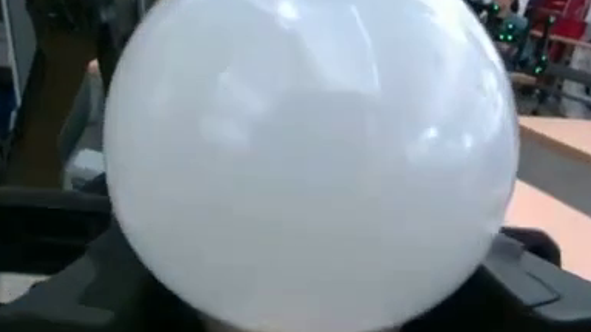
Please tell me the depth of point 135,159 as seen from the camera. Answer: 2.3 in
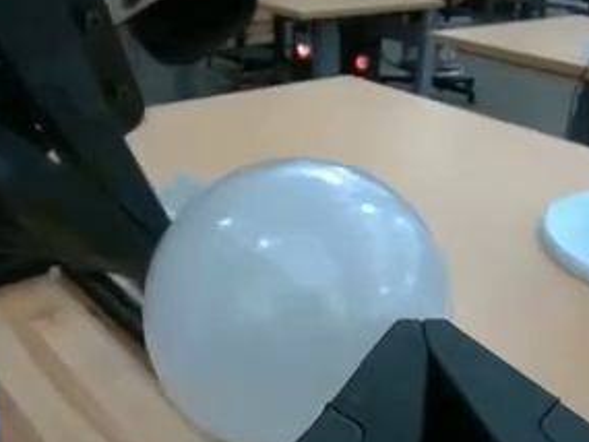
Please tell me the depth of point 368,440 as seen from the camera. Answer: 2.6 in
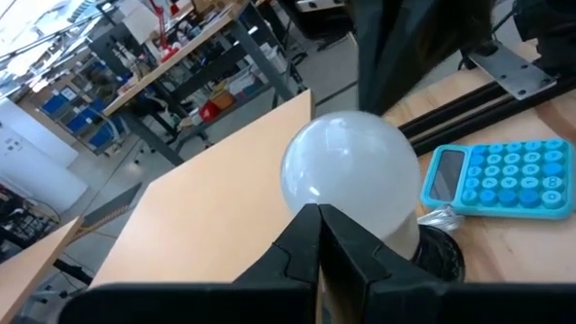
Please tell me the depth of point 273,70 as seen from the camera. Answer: 86.0 in
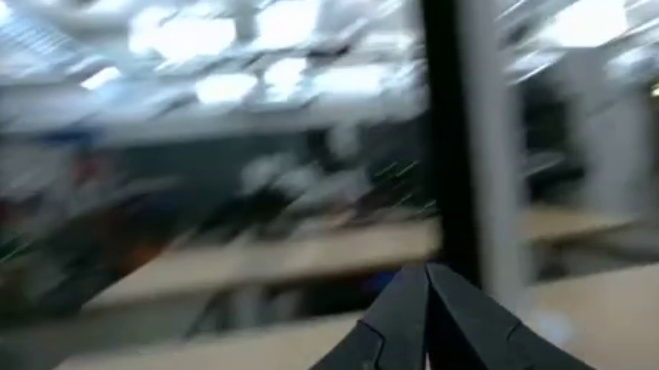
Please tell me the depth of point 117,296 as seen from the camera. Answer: 55.9 in
